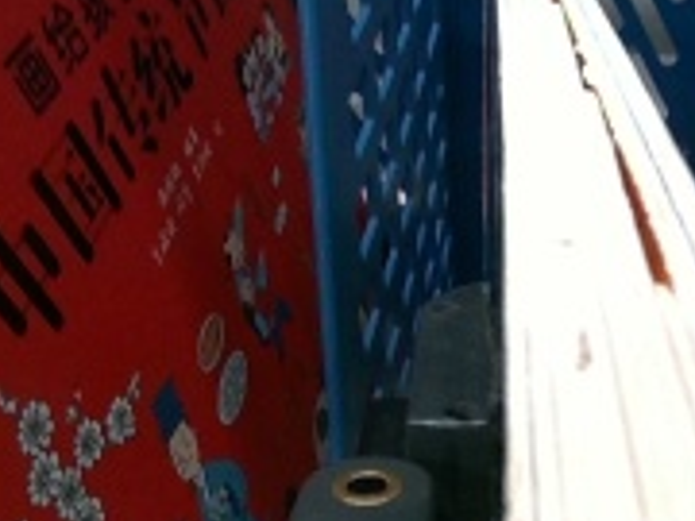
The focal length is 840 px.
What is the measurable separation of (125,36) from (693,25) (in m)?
0.148

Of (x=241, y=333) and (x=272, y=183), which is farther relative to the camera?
(x=272, y=183)

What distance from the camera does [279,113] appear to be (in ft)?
0.702

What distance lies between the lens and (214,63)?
0.183 m

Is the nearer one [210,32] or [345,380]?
[345,380]

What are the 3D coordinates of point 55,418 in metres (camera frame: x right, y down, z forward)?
(-0.039, 0.022, 0.122)

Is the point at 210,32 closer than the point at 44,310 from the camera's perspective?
No

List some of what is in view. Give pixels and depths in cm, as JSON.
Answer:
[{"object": "blue rack", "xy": [372, 129], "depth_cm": 15.5}]

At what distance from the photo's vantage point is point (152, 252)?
151 mm

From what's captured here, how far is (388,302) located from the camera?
0.577ft

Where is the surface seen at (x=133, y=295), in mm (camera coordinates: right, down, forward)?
(-34, 6, 144)

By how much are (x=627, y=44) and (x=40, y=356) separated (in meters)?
0.176

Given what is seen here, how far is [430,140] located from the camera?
0.218m

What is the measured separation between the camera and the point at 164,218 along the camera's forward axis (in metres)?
0.157

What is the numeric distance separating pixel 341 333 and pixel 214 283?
0.040m

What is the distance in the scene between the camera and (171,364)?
0.152 m

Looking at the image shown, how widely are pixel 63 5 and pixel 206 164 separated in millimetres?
45

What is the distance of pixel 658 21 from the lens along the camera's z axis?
220mm
